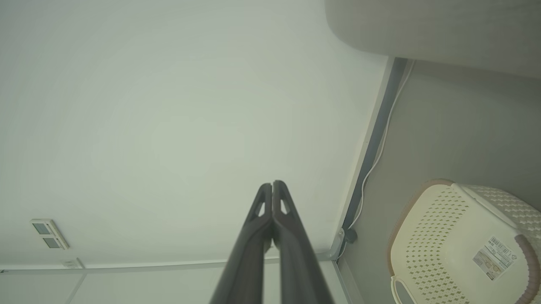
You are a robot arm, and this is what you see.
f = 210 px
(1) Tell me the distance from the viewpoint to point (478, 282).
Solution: 41.6 cm
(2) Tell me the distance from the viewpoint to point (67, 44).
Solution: 56.2 cm
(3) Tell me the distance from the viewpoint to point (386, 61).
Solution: 70.6 cm
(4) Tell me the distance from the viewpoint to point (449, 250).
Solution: 49.2 cm
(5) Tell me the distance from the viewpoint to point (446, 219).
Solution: 47.4 cm
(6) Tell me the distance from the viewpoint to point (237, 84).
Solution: 67.5 cm
